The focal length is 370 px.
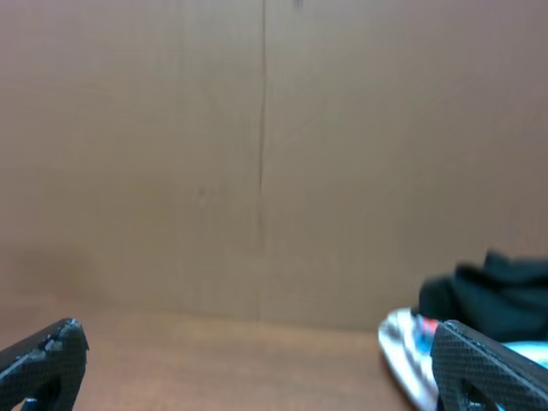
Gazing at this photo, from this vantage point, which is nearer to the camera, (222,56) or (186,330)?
(222,56)

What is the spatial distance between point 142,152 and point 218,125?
145 mm

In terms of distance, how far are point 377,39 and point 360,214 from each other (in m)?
0.257

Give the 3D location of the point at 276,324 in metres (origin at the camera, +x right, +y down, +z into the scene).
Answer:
(0.004, 0.207, 0.646)

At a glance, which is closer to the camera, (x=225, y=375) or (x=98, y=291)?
(x=225, y=375)

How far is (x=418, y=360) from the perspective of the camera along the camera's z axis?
17.30 inches

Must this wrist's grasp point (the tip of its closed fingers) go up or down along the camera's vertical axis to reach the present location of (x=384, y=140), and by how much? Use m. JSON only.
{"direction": "up", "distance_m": 0.131}

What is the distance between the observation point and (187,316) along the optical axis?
2.186 feet

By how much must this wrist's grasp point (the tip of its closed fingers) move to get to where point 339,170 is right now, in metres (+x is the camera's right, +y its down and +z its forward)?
(0.106, -0.089, 0.486)

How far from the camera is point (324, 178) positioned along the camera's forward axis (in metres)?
0.588

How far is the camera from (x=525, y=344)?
1.068 ft

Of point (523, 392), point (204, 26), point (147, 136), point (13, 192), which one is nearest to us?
point (523, 392)

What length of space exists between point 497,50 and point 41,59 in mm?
708

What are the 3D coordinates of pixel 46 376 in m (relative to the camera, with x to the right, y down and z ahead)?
(-0.048, 0.036, 0.076)

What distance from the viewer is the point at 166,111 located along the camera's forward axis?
0.599 meters

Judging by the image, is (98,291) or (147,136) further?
(98,291)

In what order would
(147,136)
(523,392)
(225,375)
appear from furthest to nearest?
1. (147,136)
2. (225,375)
3. (523,392)

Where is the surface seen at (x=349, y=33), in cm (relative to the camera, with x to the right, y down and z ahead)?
(10.8, -24.5, 53.1)

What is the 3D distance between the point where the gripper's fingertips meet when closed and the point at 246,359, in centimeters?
48.7

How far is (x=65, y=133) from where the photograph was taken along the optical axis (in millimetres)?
637

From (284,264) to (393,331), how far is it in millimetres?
197

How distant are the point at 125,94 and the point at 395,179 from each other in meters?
0.457

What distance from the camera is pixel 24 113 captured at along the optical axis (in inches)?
25.23

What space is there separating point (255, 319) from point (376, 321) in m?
0.208

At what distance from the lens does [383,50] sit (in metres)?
0.530

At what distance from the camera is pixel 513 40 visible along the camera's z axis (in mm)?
503

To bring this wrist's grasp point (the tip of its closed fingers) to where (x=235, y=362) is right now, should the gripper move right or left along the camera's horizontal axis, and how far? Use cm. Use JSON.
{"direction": "left", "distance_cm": 5.1}
